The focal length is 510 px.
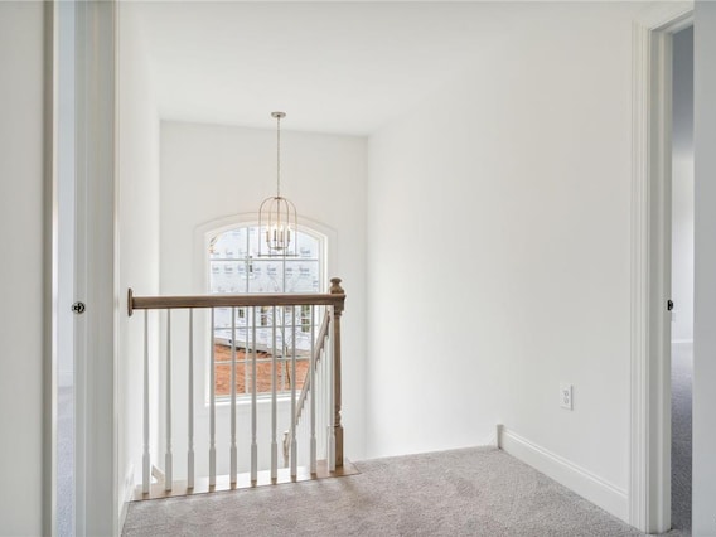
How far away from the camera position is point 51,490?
3.19 ft

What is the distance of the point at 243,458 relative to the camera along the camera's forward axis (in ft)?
17.0

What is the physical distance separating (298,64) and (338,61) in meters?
0.29

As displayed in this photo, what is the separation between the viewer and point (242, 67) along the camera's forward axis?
3.54 m

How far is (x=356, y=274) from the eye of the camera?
18.2 ft

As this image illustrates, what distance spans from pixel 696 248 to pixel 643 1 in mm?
1616

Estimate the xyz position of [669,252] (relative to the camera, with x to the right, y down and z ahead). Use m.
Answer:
(1.28, -0.06, 2.10)

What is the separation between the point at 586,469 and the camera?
7.85 ft

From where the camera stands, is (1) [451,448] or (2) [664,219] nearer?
(2) [664,219]

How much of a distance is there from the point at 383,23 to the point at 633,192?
164 cm

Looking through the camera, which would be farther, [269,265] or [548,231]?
[269,265]

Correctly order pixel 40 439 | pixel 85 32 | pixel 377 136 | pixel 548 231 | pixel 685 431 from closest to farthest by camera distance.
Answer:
pixel 40 439
pixel 85 32
pixel 548 231
pixel 685 431
pixel 377 136

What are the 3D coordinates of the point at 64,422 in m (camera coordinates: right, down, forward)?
(-1.90, 1.00, 3.32)

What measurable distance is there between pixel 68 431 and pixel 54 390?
8.43 feet

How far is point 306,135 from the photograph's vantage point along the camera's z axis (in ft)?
17.6

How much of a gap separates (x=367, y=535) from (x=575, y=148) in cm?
199

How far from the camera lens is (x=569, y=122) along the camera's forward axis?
8.34ft

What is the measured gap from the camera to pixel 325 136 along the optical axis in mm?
5430

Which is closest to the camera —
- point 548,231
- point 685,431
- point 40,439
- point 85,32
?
point 40,439

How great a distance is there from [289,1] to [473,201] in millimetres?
1673

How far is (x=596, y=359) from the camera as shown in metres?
2.36

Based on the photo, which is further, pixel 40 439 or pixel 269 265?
pixel 269 265

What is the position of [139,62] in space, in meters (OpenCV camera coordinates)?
(-1.28, -1.21, 3.00)
